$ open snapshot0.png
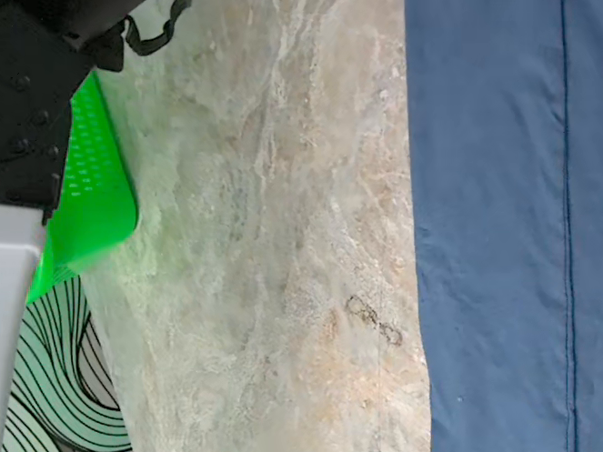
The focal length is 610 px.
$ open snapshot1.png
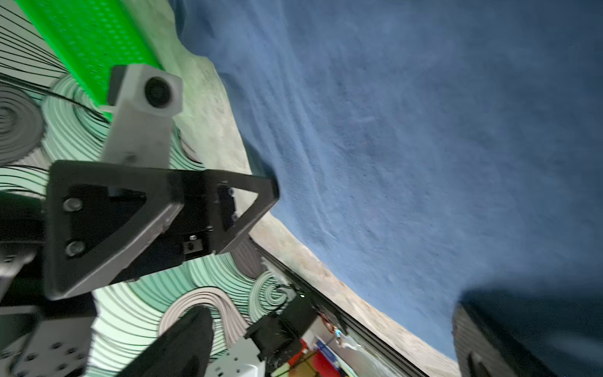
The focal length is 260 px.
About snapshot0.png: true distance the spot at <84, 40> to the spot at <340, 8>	136 millimetres
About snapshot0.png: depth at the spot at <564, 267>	286 millimetres
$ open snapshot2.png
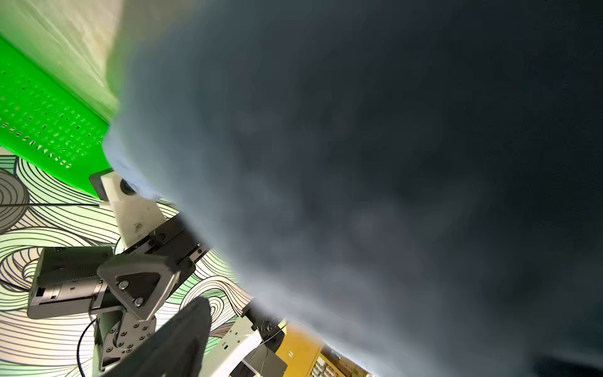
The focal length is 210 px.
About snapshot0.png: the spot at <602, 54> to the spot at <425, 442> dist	248 millimetres
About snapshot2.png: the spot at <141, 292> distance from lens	222 millimetres
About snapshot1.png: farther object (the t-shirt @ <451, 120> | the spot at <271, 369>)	The spot at <271, 369>
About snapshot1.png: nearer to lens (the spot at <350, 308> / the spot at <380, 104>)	The spot at <380, 104>
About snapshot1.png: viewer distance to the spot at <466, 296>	97 millimetres
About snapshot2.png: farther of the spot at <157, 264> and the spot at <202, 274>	The spot at <202, 274>
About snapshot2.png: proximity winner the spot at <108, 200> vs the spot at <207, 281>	The spot at <108, 200>
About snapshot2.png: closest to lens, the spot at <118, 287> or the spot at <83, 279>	The spot at <118, 287>
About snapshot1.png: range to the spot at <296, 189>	164 millimetres
